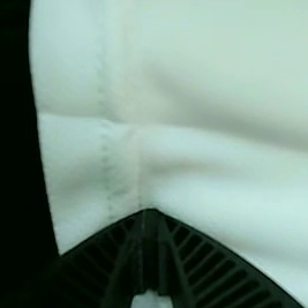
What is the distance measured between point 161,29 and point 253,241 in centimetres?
6.3

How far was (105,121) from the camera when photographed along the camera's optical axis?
0.14 meters

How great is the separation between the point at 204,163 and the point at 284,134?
2.3cm

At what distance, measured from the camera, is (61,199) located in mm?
151

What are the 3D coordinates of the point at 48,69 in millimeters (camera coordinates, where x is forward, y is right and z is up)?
(141, -28, 22)

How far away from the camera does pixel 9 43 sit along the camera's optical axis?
0.14 m

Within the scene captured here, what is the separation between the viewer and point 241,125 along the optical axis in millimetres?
139

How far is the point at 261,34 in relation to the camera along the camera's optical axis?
5.30 inches

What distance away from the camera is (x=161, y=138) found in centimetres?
14.2

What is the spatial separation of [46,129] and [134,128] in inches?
0.96

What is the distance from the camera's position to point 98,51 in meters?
0.14

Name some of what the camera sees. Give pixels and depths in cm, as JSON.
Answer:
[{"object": "stitched hem", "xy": [106, 150], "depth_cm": 14.4}]

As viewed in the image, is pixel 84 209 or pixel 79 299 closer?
pixel 79 299

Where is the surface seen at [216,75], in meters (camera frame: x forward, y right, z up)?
(0.135, 0.016, 0.020)

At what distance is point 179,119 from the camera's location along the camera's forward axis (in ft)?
0.46

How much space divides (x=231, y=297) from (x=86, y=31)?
0.07 m

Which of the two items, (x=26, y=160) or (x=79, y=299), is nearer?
(x=79, y=299)
